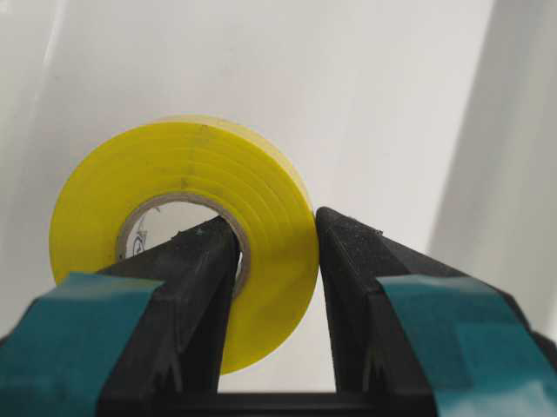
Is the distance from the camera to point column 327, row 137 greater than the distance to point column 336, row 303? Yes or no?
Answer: Yes
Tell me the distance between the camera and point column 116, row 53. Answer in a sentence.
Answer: By my estimate, point column 116, row 53 is 9.0 inches from the camera.
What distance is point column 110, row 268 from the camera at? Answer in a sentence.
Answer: The distance between the lens and point column 110, row 268 is 4.2 inches.
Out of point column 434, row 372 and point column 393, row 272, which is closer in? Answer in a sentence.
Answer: Of point column 434, row 372 and point column 393, row 272, nearest the camera position is point column 434, row 372.
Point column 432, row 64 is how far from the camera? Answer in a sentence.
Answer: The range from the camera to point column 432, row 64 is 8.8 inches.
